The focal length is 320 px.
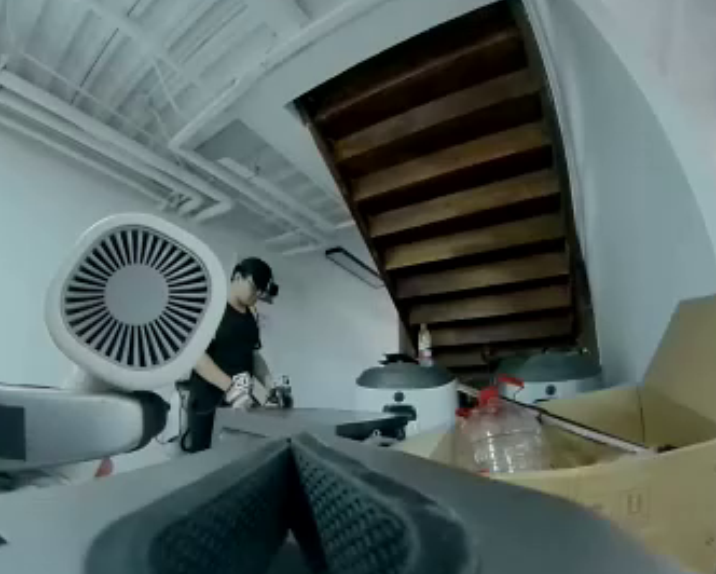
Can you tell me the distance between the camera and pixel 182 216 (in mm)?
2350

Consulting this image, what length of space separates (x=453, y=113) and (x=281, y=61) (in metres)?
0.89

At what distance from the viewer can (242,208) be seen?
2792 millimetres

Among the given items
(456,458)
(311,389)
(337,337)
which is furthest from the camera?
(337,337)

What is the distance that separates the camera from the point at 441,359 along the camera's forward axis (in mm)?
2676

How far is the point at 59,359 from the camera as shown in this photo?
1.44m

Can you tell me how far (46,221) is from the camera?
1.44 meters

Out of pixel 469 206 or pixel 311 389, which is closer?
pixel 469 206

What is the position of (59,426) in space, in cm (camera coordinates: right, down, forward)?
(-9.8, 5.0, 7.7)

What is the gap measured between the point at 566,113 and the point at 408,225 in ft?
3.71

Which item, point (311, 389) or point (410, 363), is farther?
point (311, 389)

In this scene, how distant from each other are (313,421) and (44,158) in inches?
90.88

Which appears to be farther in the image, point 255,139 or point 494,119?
point 255,139

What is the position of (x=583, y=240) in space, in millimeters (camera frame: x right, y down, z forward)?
(1604, -307, 2135)

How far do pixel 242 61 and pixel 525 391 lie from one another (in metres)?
2.15

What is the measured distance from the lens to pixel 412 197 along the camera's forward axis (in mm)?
1996

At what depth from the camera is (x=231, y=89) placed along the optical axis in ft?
4.44

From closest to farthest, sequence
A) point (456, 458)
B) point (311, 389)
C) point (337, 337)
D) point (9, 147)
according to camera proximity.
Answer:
point (456, 458) → point (9, 147) → point (311, 389) → point (337, 337)

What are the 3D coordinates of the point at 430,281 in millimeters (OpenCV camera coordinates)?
(523, -37, 2367)

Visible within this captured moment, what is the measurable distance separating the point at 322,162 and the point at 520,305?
5.422 ft

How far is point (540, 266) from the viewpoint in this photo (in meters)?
2.00

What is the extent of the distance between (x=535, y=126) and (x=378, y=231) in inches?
43.40

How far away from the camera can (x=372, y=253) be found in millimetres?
2211
